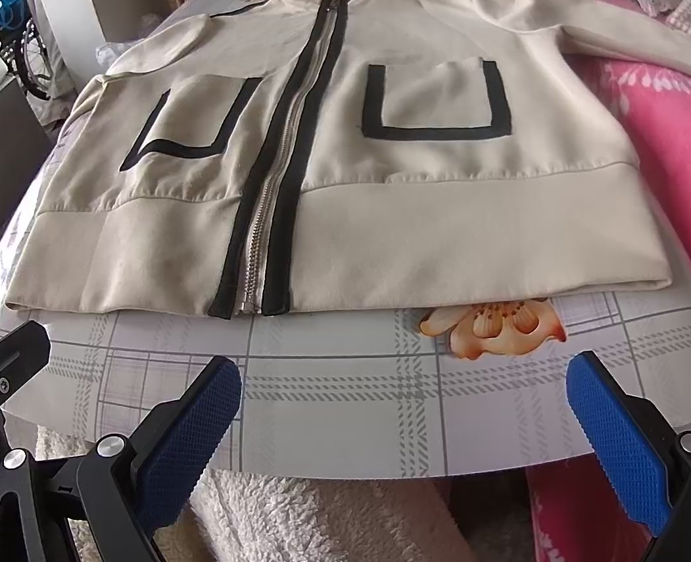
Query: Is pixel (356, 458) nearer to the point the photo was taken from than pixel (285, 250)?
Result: yes
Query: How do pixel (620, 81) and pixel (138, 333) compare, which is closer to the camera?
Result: pixel (138, 333)
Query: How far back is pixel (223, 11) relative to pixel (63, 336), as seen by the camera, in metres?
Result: 0.322 metres
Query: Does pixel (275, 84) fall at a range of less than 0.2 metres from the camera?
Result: no
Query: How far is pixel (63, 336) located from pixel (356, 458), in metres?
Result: 0.215 metres
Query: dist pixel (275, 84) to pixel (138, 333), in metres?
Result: 0.263 metres
